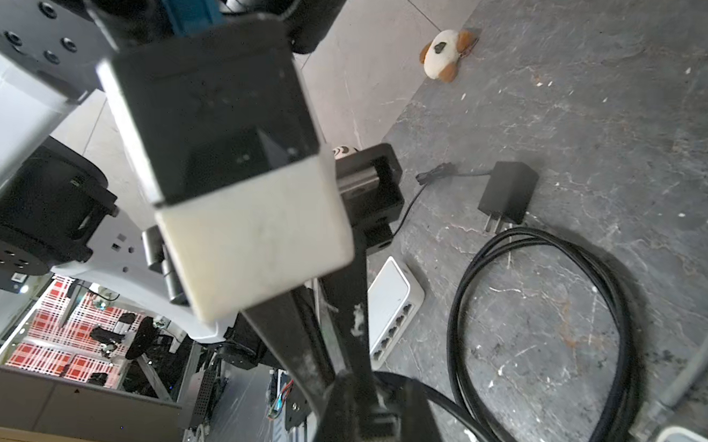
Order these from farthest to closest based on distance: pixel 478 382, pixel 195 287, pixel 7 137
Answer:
pixel 478 382, pixel 7 137, pixel 195 287

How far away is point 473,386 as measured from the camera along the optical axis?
302 millimetres

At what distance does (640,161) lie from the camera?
0.807 ft

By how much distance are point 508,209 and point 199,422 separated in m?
0.763

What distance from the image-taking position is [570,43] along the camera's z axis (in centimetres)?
34.7

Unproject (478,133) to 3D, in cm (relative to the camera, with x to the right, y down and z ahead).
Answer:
(15.2, -10.0, 42.2)

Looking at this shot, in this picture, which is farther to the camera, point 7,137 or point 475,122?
point 475,122

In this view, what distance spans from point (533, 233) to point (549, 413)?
4.69 inches

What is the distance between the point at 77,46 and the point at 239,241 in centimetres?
14.7

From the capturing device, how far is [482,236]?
35.4 centimetres

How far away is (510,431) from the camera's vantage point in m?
0.261

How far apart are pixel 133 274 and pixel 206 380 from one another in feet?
1.698

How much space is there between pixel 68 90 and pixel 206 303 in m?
0.176

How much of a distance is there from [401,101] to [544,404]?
22.87 inches

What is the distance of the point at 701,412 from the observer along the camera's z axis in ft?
0.585

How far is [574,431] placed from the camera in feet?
0.741

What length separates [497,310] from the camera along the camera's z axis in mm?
308

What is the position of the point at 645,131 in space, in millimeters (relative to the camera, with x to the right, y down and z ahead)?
(220, -63, 250)

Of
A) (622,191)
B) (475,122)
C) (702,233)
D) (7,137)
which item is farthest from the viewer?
(475,122)

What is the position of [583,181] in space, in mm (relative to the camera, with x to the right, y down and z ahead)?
(189, -31, 281)

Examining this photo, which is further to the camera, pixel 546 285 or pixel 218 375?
pixel 218 375

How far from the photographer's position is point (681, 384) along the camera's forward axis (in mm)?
181
